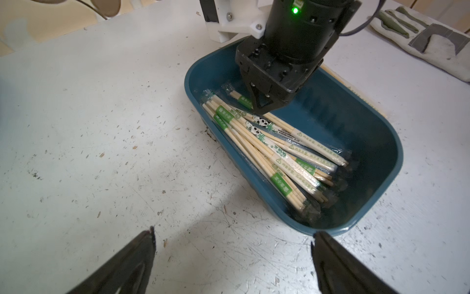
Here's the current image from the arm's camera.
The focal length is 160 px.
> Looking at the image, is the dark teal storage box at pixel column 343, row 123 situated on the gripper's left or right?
right
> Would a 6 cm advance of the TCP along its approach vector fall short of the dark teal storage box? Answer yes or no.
yes
